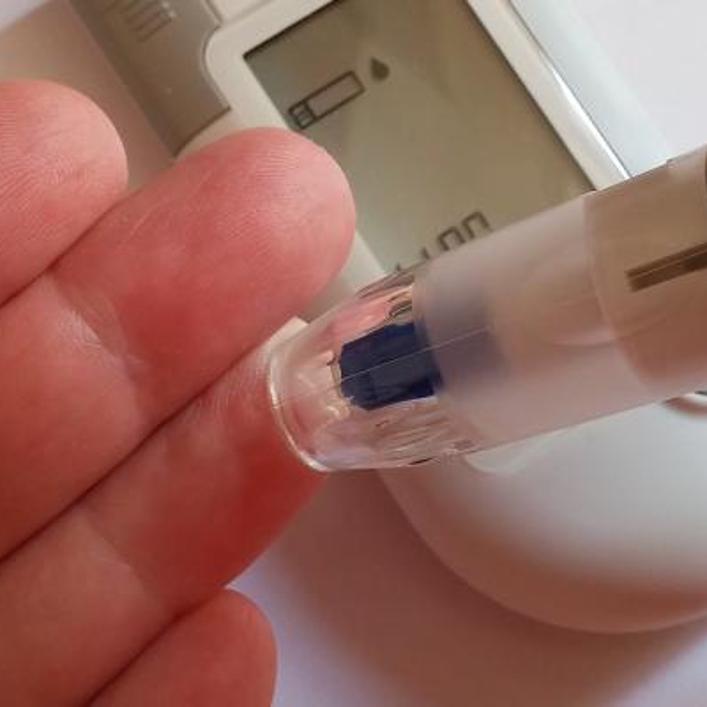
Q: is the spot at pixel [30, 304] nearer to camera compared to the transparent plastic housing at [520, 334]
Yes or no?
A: No
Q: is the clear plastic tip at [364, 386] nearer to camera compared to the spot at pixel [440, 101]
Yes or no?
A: Yes
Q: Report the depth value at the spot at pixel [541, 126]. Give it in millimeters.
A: 191 mm
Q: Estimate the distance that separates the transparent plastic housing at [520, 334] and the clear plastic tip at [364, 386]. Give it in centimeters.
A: 2.0 cm
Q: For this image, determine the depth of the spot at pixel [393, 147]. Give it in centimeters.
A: 19.1 cm
